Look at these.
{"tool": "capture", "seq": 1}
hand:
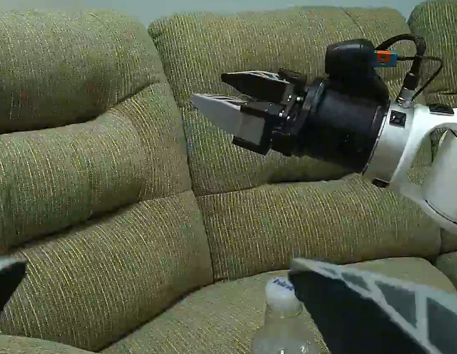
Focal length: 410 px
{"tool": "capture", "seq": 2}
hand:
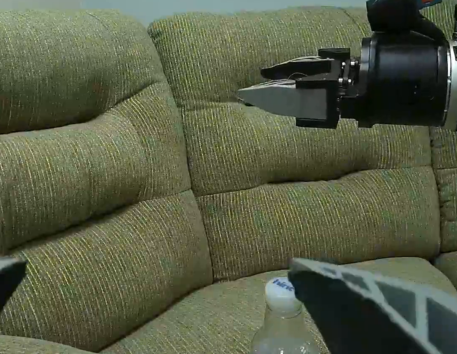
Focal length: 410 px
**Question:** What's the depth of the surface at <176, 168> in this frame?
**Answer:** That's 88.9cm.

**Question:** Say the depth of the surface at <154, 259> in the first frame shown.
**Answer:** Roughly 77.4cm.

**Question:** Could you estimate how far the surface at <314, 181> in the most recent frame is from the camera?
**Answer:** Roughly 105.6cm from the viewpoint.

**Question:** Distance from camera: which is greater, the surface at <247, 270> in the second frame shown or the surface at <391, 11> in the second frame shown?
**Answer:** That's the surface at <247, 270> in the second frame shown.

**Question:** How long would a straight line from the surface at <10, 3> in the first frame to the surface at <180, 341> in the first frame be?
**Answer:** Just about 122.8cm.

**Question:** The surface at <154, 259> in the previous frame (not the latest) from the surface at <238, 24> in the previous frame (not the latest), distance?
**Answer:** About 63.3cm apart.

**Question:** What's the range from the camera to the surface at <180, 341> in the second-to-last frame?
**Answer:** The surface at <180, 341> in the second-to-last frame sits about 65.1cm away.

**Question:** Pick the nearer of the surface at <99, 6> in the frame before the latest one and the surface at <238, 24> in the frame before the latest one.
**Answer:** I'd say the surface at <238, 24> in the frame before the latest one.

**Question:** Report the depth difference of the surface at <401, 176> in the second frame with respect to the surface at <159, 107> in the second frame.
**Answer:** The surface at <401, 176> in the second frame is farther by 16.1cm.

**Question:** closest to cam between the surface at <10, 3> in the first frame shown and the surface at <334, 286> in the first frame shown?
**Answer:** The surface at <334, 286> in the first frame shown is closest.

